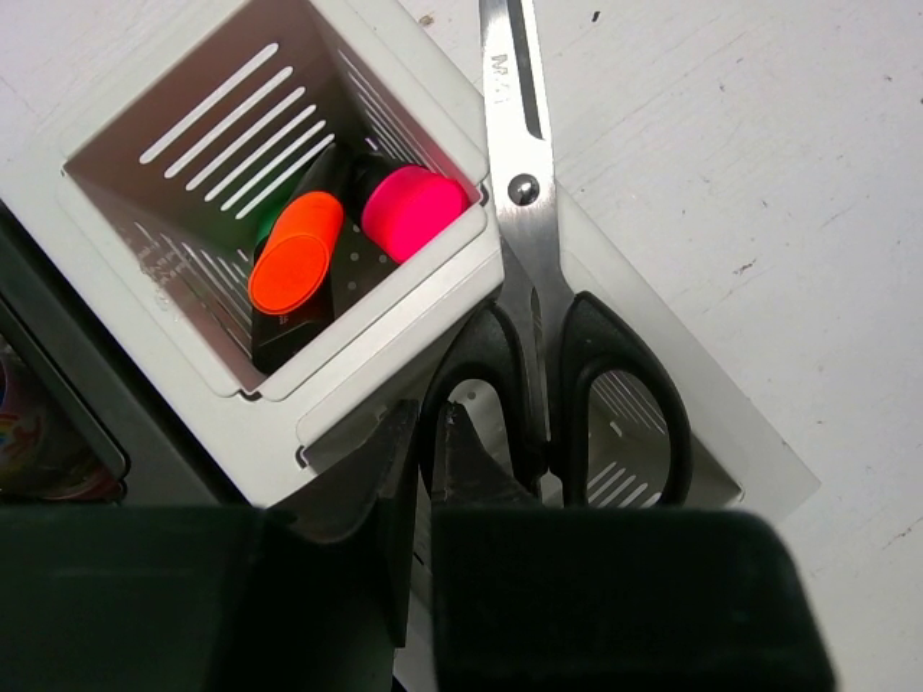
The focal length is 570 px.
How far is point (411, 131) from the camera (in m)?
0.150
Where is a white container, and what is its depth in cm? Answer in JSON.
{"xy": [142, 191], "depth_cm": 16.7}
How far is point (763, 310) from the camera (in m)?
0.259
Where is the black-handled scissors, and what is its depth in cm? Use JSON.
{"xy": [540, 342], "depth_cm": 12.8}
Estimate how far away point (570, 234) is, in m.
0.133
